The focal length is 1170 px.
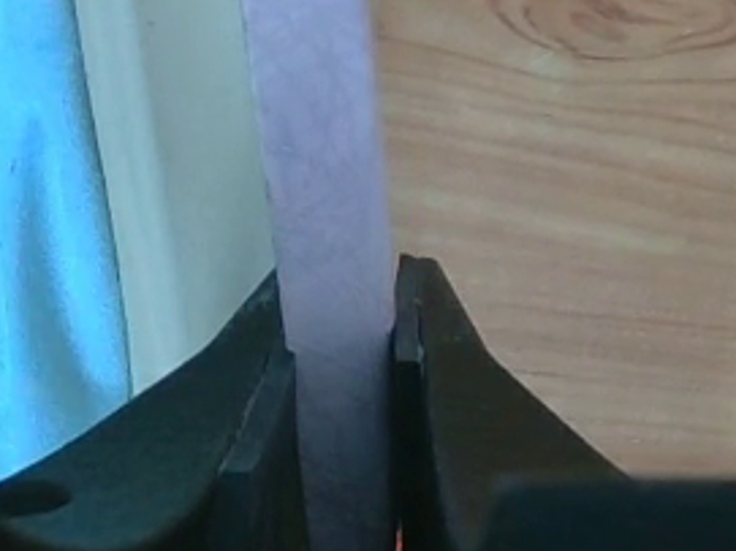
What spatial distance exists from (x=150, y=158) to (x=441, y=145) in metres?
0.051

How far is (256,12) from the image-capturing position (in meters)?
0.105

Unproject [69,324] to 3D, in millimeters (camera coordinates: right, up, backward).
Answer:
(-44, -7, -177)

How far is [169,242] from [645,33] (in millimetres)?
89

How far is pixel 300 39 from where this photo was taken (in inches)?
4.17

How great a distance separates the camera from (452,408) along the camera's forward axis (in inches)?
3.75

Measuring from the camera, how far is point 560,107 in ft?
0.643

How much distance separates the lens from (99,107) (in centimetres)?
17.0

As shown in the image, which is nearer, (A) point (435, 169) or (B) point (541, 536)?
(B) point (541, 536)

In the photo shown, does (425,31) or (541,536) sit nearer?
(541,536)

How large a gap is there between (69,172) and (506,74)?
0.239ft

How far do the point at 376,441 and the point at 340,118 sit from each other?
0.100ft

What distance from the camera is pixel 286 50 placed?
0.106 m

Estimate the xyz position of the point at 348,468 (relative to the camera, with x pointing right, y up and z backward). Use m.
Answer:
(-0.002, -0.018, -0.112)

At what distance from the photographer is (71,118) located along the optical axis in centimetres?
17.0

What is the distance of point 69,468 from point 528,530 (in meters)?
0.056

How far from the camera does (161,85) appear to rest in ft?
0.534

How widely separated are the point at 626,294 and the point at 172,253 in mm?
81

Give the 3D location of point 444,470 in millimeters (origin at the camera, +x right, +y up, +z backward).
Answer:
(5, -13, -82)

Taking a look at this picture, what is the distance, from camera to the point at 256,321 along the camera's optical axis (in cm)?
11.9
